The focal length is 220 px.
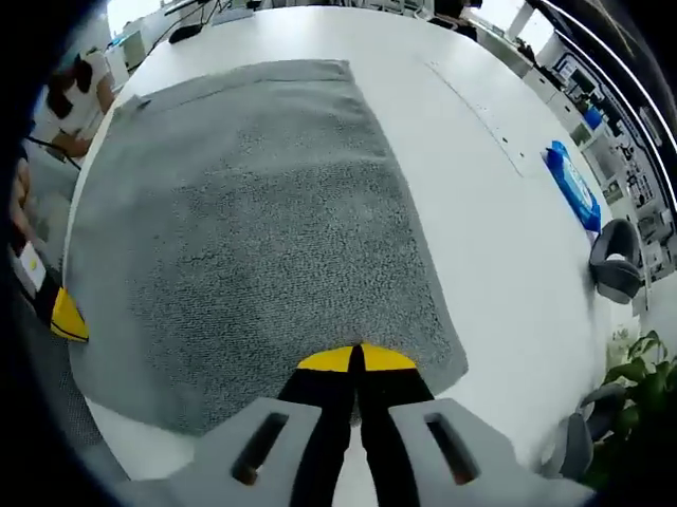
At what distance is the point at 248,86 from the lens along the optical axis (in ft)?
0.587

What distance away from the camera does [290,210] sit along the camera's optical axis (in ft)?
0.458

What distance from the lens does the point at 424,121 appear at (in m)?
0.199

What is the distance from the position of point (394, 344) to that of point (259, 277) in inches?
3.48

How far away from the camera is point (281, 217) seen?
0.137 meters

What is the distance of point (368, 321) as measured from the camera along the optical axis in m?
0.125

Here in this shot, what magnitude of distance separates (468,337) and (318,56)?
1.176 feet

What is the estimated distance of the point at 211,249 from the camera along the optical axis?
12.1 cm

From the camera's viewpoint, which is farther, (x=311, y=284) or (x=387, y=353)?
(x=311, y=284)

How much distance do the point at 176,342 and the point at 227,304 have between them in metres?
0.047

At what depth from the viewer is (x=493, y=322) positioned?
141mm

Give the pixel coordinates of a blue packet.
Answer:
[577,190]

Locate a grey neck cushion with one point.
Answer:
(614, 259)

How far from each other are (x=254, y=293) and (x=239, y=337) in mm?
28

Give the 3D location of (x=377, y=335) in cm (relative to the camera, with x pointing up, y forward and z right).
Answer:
(-5.2, 12.3, 1.6)

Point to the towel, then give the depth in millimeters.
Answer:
[254,211], 135 millimeters

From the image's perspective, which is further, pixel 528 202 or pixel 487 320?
pixel 528 202

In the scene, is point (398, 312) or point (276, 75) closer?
point (398, 312)

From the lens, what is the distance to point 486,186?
18.5cm

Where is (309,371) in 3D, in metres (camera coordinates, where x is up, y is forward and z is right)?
(-0.052, 0.082, -0.017)
